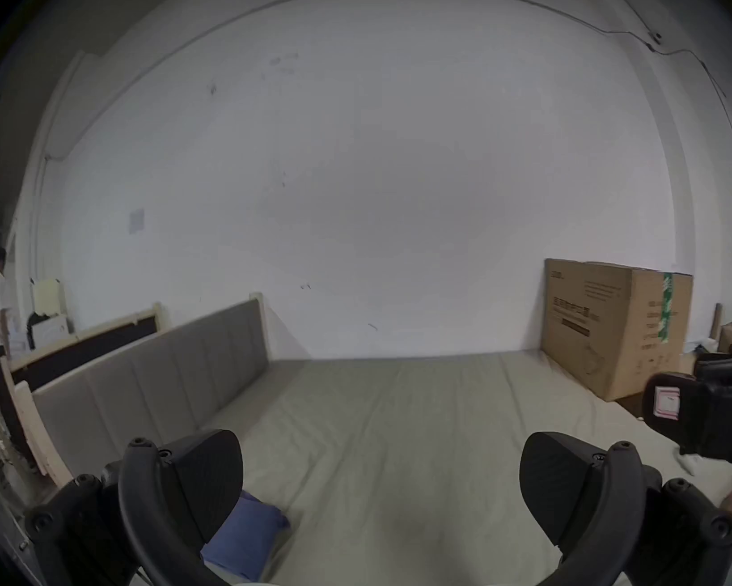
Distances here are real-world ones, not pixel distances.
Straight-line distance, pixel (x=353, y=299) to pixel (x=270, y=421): 69.4 cm.
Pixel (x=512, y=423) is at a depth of 62.0 cm.
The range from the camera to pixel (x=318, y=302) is 127.5 cm.
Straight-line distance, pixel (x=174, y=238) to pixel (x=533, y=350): 223.5 cm.
